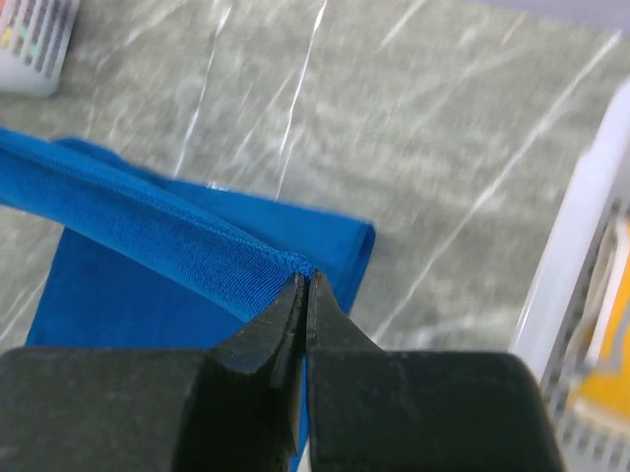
The point at <265, 147> has a depth from the camera of 35 cm.
The point at <189, 168> has a depth from the camera of 37 cm.
The point at <345, 328> has a depth from the camera of 9 cm.
The point at <515, 99> has a depth from the camera of 30 cm.
The point at <446, 222> has a depth from the camera of 30 cm.
The point at <446, 368> has a depth from the camera of 3 cm.
Straight-line distance, the point at <265, 147> to the point at <189, 168>: 8 cm.
